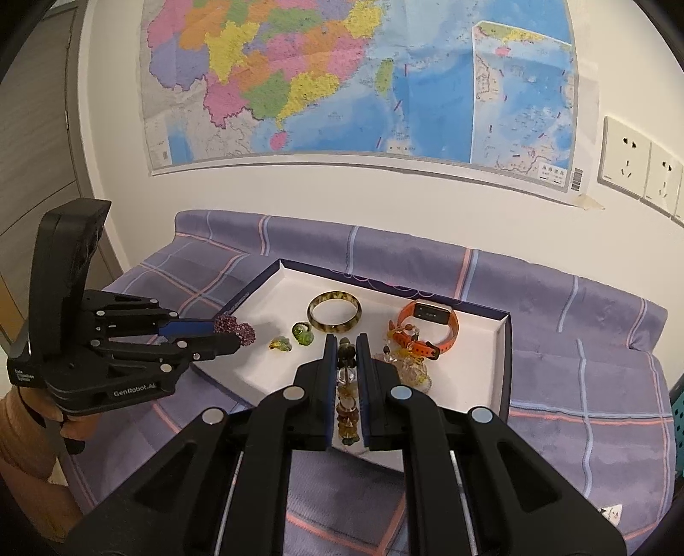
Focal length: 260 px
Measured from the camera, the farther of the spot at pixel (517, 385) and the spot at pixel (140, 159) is the spot at pixel (140, 159).
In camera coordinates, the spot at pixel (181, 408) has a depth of 202mm.
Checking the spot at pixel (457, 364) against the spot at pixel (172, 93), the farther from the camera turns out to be the spot at pixel (172, 93).
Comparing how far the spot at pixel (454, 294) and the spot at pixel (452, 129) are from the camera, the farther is the spot at pixel (454, 294).
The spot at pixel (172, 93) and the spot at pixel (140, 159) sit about 310mm from each other.
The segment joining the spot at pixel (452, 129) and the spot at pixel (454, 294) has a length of 220mm.
